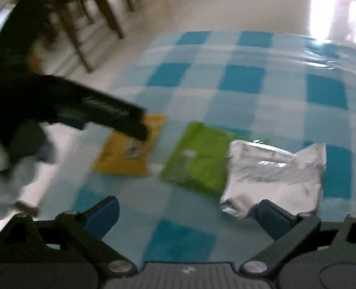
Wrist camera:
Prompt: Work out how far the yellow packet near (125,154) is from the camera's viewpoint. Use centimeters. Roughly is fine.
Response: The yellow packet near (125,154) sits about 24 cm away.

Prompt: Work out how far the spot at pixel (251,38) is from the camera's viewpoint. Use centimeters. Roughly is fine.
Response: The spot at pixel (251,38) sits about 34 cm away.

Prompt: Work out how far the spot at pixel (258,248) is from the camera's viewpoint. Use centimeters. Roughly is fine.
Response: The spot at pixel (258,248) sits about 16 cm away.

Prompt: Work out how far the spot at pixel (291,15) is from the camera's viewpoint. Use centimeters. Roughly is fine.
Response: The spot at pixel (291,15) sits about 99 cm away.

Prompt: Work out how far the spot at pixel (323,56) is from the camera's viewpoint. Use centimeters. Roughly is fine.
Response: The spot at pixel (323,56) sits about 27 cm away.

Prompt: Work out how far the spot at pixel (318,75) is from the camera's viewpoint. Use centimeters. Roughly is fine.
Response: The spot at pixel (318,75) sits about 25 cm away.

